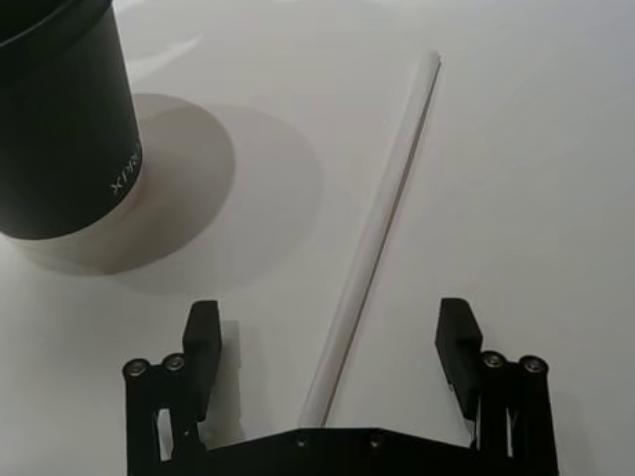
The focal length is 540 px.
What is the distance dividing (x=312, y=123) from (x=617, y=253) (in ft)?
0.422

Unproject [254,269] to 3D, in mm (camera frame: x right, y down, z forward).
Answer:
(-23, 11, 195)

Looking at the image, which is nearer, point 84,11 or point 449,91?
point 84,11

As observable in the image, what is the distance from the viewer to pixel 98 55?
0.473ft

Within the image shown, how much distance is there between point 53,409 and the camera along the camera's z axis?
16.9 cm

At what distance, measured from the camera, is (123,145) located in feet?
0.590

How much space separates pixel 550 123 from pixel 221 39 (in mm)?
160

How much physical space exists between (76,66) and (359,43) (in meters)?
0.161

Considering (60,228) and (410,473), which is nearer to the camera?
(410,473)

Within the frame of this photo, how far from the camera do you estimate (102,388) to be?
0.567ft

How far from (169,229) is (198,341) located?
6.2 cm

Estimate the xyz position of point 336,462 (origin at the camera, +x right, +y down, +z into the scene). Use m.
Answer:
(0.004, 0.045, 0.111)

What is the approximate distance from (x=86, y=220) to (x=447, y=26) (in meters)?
0.198

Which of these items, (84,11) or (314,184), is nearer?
(84,11)

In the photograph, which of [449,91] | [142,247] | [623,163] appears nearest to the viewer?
[142,247]

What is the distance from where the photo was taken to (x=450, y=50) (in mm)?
261

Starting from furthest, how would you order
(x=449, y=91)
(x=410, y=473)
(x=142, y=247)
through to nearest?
(x=449, y=91) → (x=142, y=247) → (x=410, y=473)

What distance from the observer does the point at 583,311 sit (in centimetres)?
18.8

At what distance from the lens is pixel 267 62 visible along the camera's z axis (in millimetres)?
256

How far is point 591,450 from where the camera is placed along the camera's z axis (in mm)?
164

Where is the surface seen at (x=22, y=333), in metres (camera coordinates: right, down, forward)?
(-0.100, 0.032, 0.182)

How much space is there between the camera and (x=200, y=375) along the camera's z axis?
6.01 inches

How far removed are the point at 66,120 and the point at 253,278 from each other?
0.268 feet
